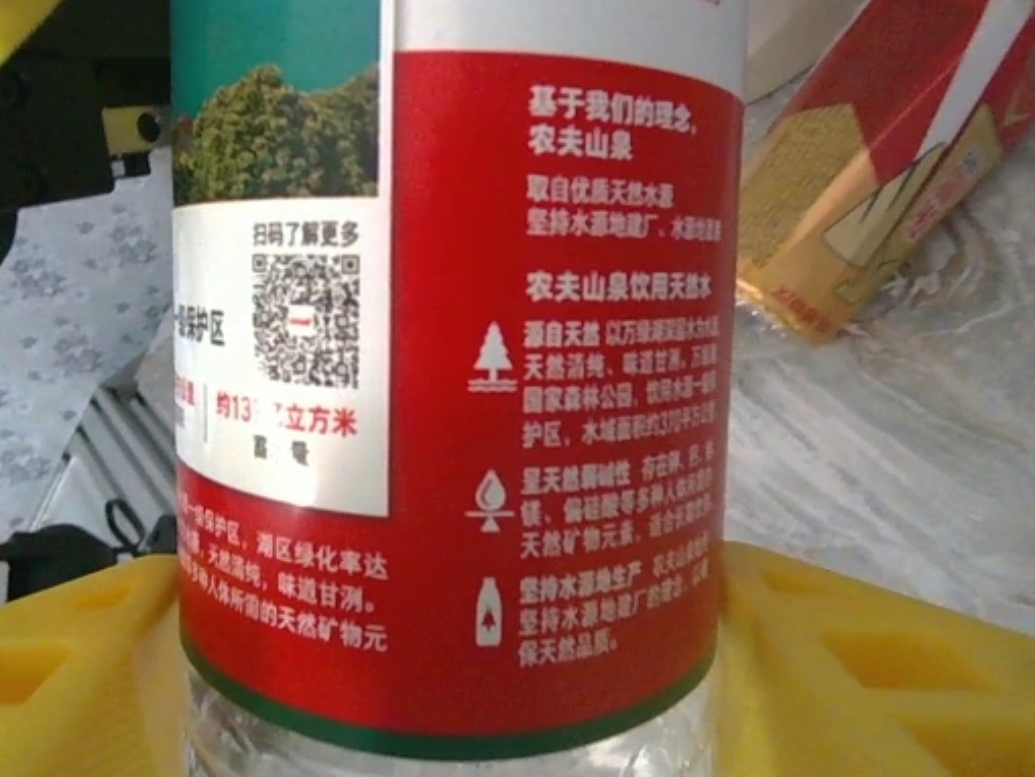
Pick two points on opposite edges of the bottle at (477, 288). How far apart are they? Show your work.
True span ≈ 5.1 cm
Edges: (175, 288), (731, 288)
Apparent span = 731 − 175 = 556 px
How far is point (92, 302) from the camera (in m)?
0.74
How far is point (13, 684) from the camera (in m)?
0.07
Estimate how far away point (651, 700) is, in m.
0.07
